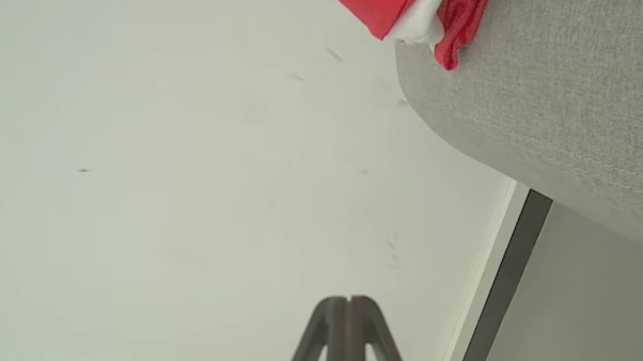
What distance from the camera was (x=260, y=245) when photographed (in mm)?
681

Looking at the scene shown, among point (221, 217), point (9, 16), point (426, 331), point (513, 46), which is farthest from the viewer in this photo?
point (426, 331)

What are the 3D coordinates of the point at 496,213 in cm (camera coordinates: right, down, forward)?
(24.1, 4.3, 72.4)

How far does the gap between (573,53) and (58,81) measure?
0.527 meters

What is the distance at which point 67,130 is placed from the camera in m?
0.609

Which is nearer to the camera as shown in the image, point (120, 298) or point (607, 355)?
point (607, 355)

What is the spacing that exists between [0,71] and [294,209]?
333 millimetres

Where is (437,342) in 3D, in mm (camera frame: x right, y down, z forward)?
(176, 246, 773)

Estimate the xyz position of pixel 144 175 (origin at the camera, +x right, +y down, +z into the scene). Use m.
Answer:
(-0.203, -0.003, 0.635)

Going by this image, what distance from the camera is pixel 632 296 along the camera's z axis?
569mm

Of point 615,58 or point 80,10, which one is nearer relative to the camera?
point 615,58

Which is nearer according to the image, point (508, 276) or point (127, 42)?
point (127, 42)

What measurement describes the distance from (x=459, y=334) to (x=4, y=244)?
60.9 cm

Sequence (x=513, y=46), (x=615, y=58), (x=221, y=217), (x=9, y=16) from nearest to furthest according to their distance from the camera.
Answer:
(x=615, y=58), (x=513, y=46), (x=9, y=16), (x=221, y=217)

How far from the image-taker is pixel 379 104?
65.7cm

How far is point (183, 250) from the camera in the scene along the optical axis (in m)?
0.666

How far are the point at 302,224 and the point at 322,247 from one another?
4.1 cm

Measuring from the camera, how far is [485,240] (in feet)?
2.408

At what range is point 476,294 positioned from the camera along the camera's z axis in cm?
74.3

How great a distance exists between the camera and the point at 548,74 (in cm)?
24.8

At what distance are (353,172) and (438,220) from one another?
0.458ft

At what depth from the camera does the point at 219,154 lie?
2.106 ft

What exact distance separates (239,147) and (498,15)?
405 mm
